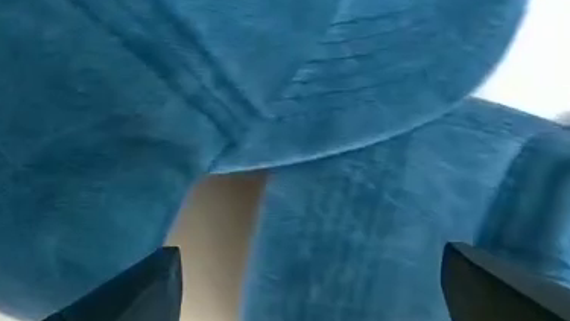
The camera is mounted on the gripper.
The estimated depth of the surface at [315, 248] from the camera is 0.16 m.
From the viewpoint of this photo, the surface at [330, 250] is 0.16 m away.
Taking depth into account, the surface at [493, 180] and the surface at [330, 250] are 0.06 m apart.
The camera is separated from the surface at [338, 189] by 0.16 m.
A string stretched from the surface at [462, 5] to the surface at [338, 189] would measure 0.07 m.
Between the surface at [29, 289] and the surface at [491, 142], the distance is 0.15 m.
